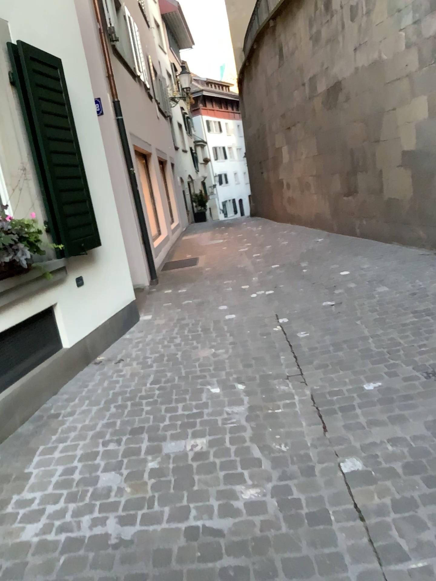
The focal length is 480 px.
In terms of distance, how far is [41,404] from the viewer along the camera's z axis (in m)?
3.21

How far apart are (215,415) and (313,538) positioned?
42.6 inches

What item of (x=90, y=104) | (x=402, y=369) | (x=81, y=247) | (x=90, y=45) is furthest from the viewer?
(x=90, y=45)

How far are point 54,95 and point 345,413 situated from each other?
3013mm

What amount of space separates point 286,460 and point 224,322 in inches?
91.0

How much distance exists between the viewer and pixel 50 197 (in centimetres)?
352

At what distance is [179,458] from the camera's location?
2412mm

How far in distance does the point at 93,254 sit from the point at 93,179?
71 centimetres

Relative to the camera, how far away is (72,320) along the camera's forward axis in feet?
12.4

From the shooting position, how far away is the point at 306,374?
10.5ft

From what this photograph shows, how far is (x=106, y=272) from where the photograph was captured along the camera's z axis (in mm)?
4438

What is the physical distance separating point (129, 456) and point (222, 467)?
1.67ft

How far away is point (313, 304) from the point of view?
4617 millimetres

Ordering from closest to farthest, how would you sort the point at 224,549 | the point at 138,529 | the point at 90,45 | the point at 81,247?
the point at 224,549 < the point at 138,529 < the point at 81,247 < the point at 90,45

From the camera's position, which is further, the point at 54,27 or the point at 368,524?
the point at 54,27

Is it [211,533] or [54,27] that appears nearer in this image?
[211,533]

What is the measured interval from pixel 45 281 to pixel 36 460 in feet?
4.08

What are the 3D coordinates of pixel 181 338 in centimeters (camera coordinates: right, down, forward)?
(-31, 48, 428)

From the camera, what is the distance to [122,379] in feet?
11.5

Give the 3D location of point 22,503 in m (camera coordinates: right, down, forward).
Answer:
(-0.89, 1.00, 2.21)

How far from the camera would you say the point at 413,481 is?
201 cm

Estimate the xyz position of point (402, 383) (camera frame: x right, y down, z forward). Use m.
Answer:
(1.07, 0.58, 2.81)

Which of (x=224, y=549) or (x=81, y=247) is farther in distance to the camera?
(x=81, y=247)
